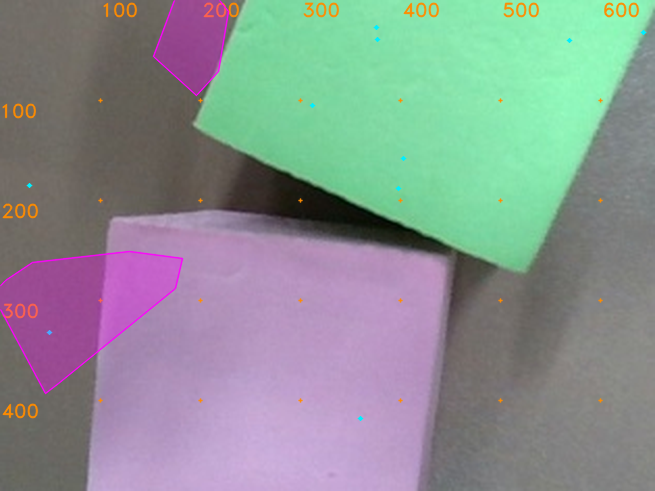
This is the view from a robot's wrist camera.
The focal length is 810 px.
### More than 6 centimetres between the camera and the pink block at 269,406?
Yes.

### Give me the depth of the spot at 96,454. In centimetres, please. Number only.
14.8

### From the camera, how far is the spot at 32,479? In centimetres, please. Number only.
21.9

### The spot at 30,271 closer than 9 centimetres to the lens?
No.

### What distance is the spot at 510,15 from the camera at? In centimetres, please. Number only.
13.0

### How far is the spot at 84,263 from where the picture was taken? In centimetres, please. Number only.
21.0

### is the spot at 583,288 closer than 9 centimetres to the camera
No.

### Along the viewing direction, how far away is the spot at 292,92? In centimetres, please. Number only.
13.8

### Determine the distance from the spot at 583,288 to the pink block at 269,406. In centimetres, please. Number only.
8.5

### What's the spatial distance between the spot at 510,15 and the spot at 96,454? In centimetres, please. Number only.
10.6

